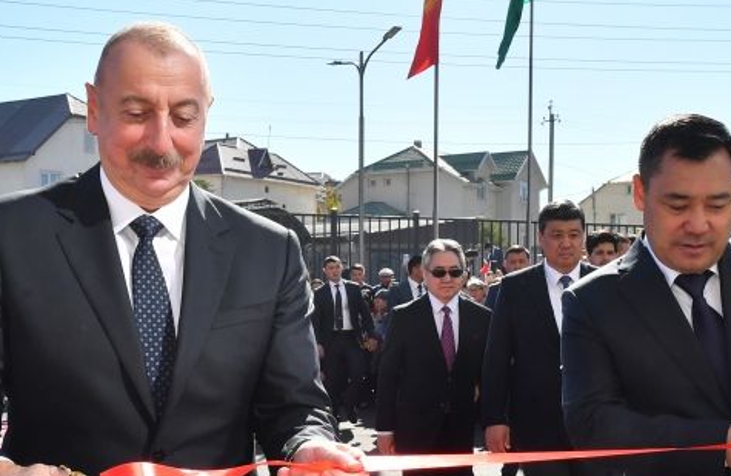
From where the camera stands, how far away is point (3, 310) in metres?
1.94

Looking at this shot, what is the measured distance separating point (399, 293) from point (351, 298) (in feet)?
2.21

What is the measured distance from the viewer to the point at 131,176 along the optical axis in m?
2.03

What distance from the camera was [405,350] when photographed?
581 cm

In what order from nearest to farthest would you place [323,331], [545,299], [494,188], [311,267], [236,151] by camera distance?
[545,299]
[323,331]
[311,267]
[236,151]
[494,188]

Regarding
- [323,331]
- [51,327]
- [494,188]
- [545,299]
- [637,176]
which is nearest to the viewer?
[51,327]

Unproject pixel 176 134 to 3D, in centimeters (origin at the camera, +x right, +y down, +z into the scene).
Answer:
(-39, -21, 201)

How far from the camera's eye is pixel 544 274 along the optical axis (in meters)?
5.15

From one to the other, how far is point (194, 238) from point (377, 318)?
13318 millimetres

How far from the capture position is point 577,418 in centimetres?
223

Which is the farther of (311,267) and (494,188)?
(494,188)

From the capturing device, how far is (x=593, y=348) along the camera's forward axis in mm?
2263

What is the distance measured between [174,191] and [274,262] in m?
0.27

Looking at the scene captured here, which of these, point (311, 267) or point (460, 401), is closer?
point (460, 401)

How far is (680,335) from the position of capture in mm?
2168

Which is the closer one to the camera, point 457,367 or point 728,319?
point 728,319

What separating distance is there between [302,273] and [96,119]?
1.95 ft

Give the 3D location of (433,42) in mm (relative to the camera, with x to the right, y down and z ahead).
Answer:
(1247, -3515, 17473)

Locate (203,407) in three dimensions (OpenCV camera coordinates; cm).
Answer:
(-33, 35, 197)

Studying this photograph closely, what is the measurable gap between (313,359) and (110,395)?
48 cm

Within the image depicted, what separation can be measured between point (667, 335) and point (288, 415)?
0.90 metres

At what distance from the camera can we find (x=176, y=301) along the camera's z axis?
2055 mm

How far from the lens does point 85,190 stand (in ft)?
6.76
